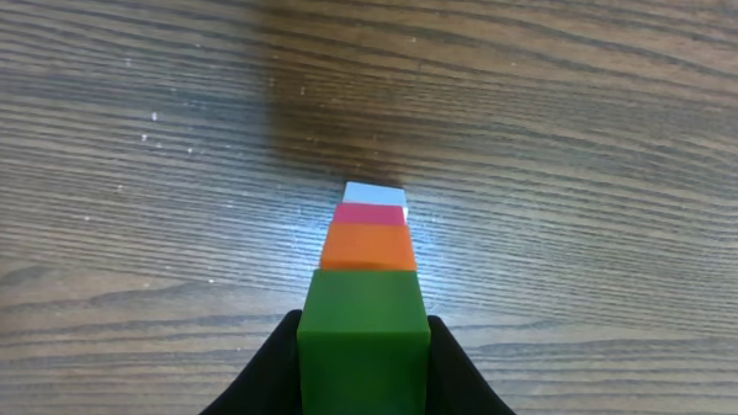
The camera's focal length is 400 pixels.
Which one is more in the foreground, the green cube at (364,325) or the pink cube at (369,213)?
the green cube
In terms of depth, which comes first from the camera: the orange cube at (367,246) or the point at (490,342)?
the orange cube at (367,246)
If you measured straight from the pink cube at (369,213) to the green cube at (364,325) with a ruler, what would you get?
6.3 cm
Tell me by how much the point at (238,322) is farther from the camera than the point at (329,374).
13.2 cm
